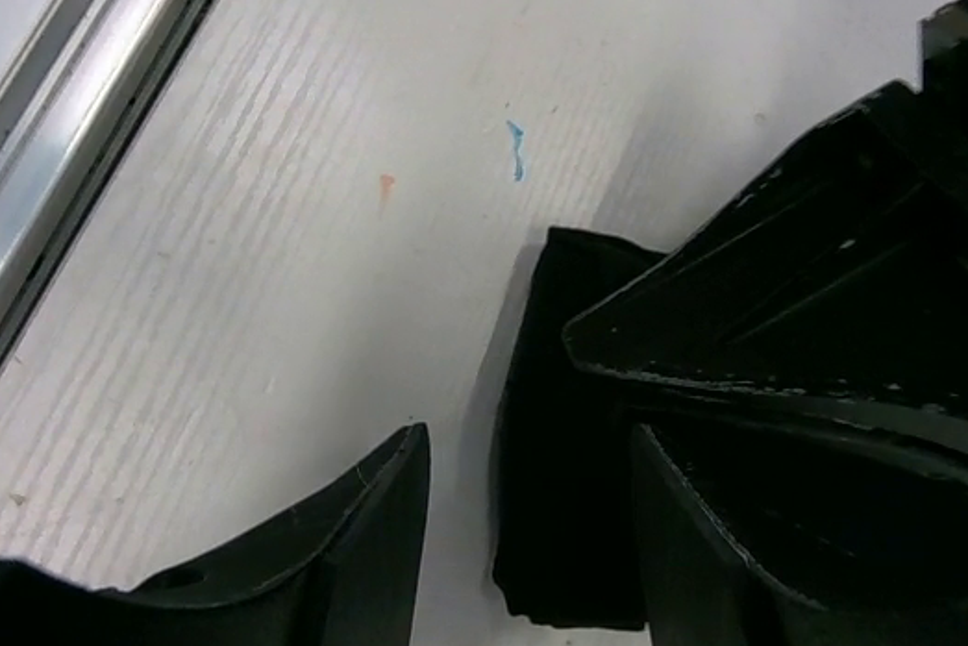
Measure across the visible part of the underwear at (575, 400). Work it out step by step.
Actual size: about 10.1 cm
Opposite edges: (563, 628), (585, 231)
Size in pixels = sqrt((585 - 563)^2 + (628 - 231)^2) = 398 px
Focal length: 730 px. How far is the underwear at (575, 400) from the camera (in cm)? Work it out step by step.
Distance = focal length * actual size / size in pixels = 730 * 10.1 / 398 = 18.5 cm
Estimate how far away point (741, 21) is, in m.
0.223
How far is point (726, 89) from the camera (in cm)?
21.8
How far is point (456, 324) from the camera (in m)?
0.184
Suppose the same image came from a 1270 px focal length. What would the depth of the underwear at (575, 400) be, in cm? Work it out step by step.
Distance = focal length * actual size / size in pixels = 1270 * 10.1 / 398 = 32.2 cm
